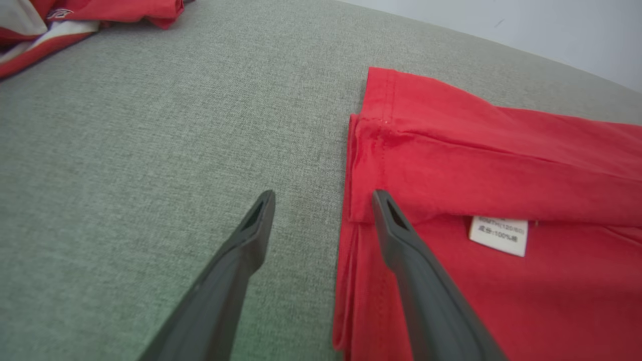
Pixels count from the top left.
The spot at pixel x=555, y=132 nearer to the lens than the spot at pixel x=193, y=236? No.
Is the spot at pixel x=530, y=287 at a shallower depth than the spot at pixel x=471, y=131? Yes.
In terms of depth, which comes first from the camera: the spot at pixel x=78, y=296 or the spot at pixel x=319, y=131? The spot at pixel x=78, y=296.
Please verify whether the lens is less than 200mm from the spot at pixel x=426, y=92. Yes.
